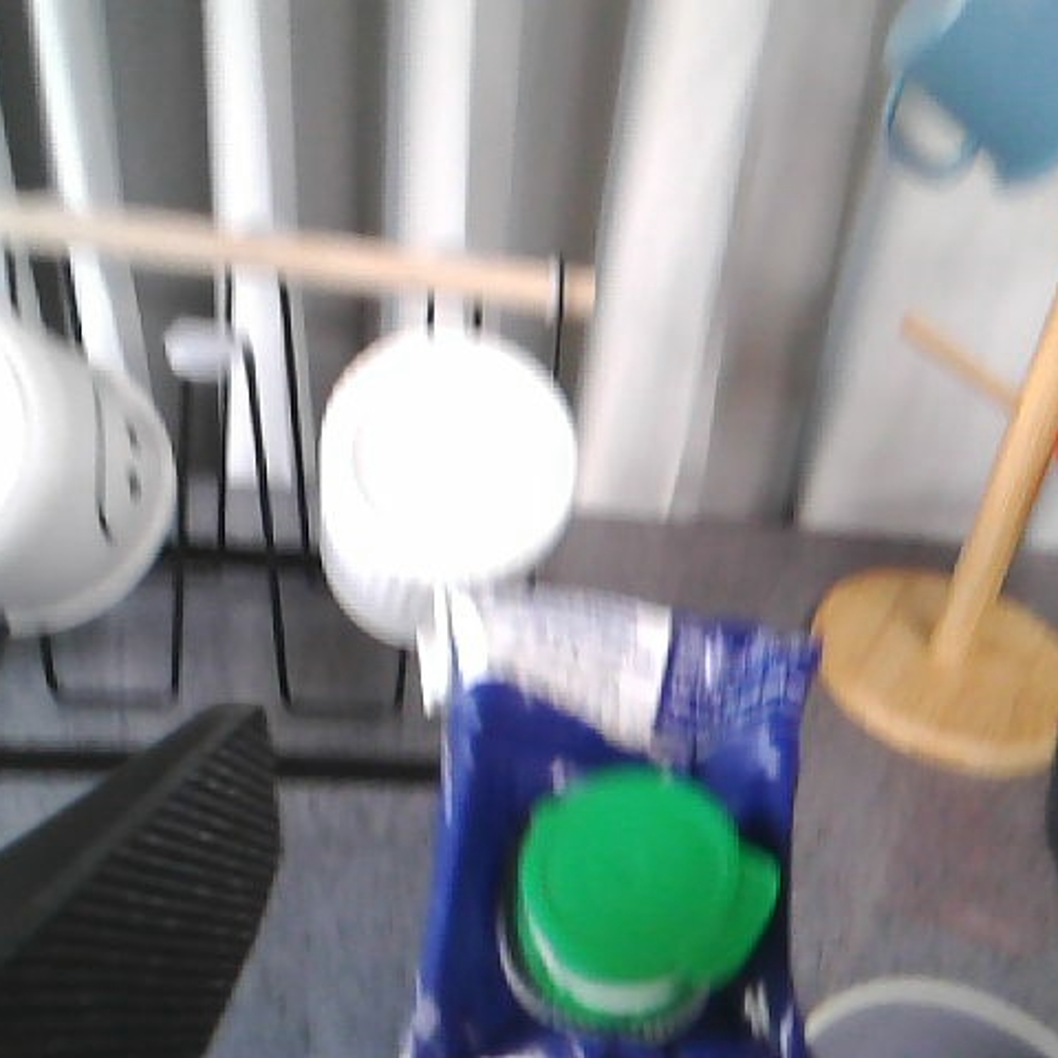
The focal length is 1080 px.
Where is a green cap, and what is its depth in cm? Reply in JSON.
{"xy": [644, 902], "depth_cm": 14.2}
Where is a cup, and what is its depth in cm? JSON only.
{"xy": [82, 486], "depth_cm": 32.6}
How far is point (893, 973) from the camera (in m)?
0.37
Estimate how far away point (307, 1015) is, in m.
0.32
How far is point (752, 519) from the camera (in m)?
0.63
